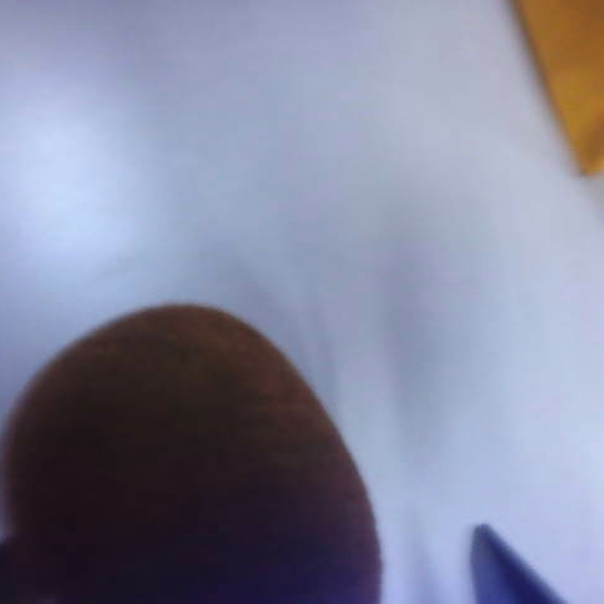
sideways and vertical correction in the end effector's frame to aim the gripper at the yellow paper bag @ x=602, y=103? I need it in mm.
right 84 / up 53

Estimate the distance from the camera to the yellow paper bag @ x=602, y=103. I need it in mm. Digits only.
148

